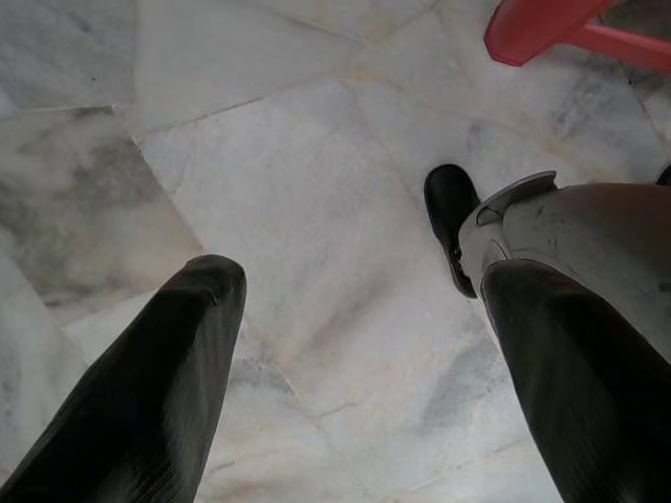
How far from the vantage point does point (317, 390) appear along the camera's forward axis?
2.202 feet

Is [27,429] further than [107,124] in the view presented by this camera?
Yes

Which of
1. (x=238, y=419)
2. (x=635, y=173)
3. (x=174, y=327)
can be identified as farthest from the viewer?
(x=238, y=419)

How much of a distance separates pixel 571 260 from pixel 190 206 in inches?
21.91

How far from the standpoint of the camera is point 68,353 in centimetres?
71.3

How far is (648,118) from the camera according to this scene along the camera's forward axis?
55.4 cm

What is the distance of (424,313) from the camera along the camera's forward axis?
0.631 m

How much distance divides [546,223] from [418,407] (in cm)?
50.6

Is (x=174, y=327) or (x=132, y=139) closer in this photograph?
(x=174, y=327)

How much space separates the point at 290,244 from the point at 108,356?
571 mm

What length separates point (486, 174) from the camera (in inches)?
23.11

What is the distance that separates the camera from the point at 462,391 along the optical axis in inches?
25.42

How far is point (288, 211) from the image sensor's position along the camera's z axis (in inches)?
24.52

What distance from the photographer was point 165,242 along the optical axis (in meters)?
0.648

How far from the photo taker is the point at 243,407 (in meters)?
0.692

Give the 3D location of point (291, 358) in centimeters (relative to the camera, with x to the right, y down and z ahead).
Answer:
(-7.2, 17.1, 66.6)

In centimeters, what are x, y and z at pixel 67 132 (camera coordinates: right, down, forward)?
(-40.0, -17.2, 63.1)

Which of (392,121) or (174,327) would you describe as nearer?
(174,327)

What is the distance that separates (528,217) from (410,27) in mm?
410

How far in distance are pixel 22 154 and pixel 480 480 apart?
2.856 feet

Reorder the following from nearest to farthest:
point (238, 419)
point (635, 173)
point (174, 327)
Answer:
point (174, 327) < point (635, 173) < point (238, 419)

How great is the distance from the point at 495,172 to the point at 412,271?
0.179 meters

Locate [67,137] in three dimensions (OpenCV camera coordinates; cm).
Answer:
(-40.1, -16.5, 63.3)
